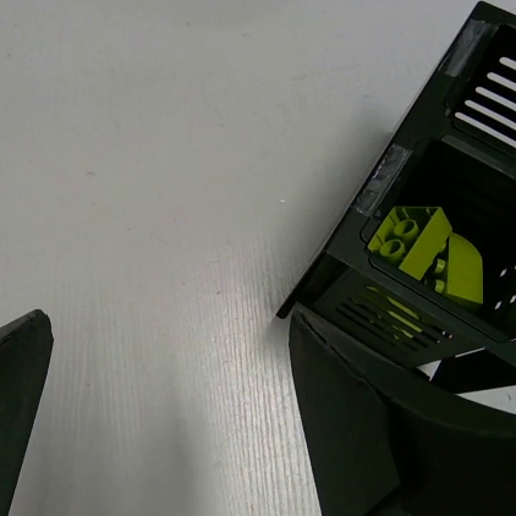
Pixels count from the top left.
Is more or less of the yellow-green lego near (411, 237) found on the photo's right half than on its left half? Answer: more
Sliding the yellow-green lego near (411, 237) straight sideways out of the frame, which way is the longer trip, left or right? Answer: left
